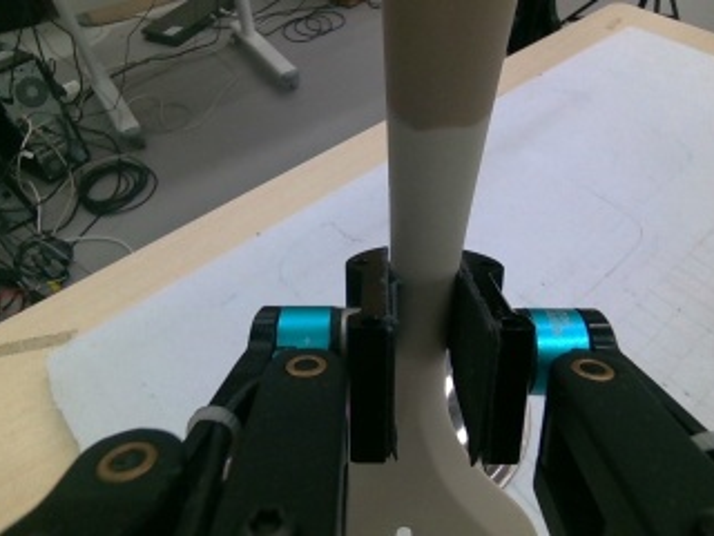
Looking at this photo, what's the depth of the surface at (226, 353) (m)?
About 0.365 m.
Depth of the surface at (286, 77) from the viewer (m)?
About 1.711 m.
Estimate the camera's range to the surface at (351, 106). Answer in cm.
About 166.7 cm.
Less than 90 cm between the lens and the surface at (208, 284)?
Yes.
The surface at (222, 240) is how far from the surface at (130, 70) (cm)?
About 178.5 cm.
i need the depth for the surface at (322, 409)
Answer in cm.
About 6.2 cm.
